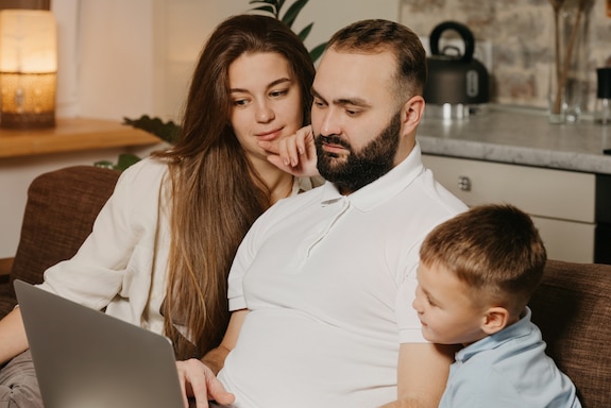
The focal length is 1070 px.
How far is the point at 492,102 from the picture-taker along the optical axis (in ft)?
12.8

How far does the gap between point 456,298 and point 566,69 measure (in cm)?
228

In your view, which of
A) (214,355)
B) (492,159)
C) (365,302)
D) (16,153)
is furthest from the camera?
(16,153)

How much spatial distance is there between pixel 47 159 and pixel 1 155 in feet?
0.92

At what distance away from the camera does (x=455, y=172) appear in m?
3.20

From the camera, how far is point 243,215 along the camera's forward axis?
7.21 feet

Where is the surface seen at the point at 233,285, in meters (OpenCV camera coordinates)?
(-0.14, 0.16, 2.06)

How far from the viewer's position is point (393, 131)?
174 centimetres

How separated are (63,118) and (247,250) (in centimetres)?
236

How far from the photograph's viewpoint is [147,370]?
61.2 inches

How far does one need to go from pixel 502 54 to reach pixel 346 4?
60 centimetres

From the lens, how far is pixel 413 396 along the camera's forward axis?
1.56 m

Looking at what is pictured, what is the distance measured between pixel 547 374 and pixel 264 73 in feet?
2.90

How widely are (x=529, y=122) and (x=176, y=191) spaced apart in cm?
166

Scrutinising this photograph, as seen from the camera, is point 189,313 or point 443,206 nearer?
point 443,206

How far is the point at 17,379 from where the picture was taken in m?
2.11

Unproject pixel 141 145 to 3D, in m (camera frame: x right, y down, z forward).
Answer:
(-0.63, -0.23, 4.14)

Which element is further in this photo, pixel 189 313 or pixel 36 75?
pixel 36 75

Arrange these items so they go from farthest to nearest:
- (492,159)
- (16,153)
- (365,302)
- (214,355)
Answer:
(16,153)
(492,159)
(214,355)
(365,302)

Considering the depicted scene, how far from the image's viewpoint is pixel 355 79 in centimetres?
173

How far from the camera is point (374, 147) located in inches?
68.3

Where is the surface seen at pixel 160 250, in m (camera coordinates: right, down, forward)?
(-0.30, 0.10, 2.21)

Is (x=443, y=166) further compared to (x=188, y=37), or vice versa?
(x=188, y=37)
